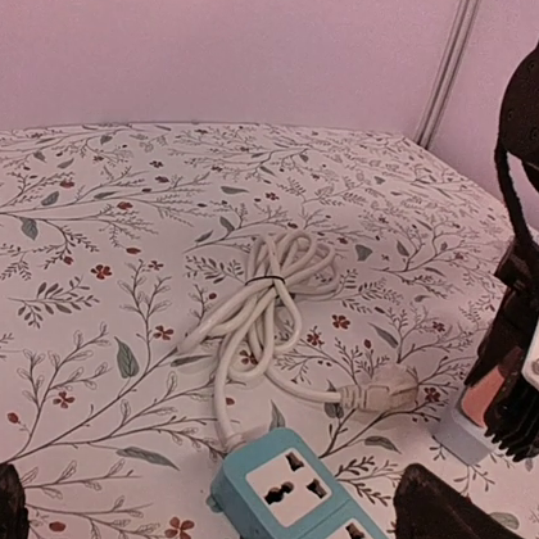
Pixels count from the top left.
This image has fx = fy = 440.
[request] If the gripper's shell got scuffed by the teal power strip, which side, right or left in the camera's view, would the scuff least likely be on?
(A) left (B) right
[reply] A
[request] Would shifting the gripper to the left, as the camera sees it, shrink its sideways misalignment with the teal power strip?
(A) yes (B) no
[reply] B
